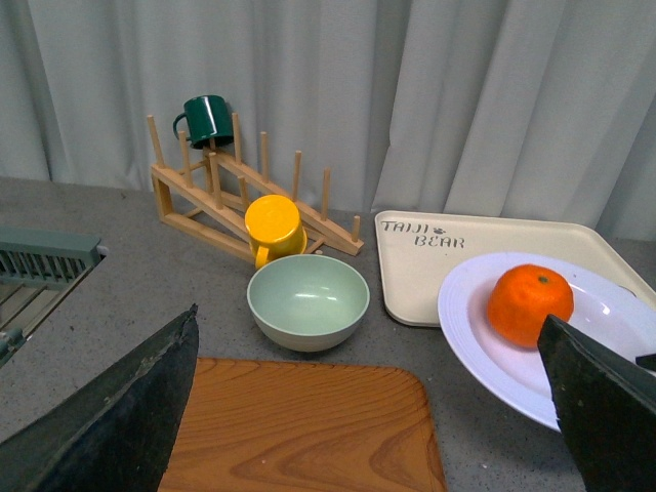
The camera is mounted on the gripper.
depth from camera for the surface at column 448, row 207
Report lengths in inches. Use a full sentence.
The camera sees the surface at column 448, row 207 at a depth of 28.6 inches.
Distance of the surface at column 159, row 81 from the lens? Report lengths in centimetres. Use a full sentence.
Relative to the camera, the surface at column 159, row 81 sits at a depth of 65.8 centimetres.
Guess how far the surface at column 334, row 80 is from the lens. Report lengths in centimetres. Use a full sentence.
The surface at column 334, row 80 has a depth from the camera of 61.6 centimetres.
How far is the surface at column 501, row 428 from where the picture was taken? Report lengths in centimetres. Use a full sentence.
The surface at column 501, row 428 lies at roughly 38.7 centimetres from the camera.
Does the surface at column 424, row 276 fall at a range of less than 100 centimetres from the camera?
Yes
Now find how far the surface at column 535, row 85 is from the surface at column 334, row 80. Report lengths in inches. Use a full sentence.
Going straight from the surface at column 334, row 80 to the surface at column 535, row 85 covers 11.6 inches.
